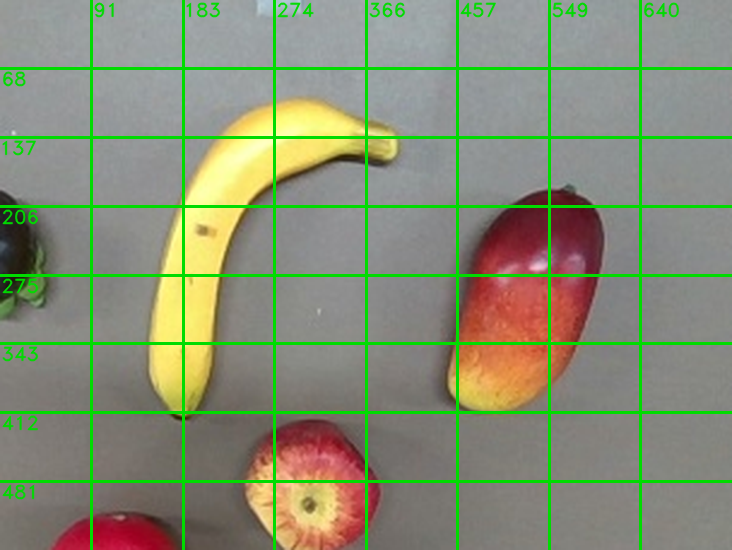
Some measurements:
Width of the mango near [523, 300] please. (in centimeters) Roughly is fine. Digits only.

6

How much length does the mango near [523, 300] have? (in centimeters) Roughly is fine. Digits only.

11

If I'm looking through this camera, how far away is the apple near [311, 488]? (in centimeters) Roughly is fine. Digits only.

48

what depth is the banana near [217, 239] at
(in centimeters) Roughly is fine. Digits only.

48

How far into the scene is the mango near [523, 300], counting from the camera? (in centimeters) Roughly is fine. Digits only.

46

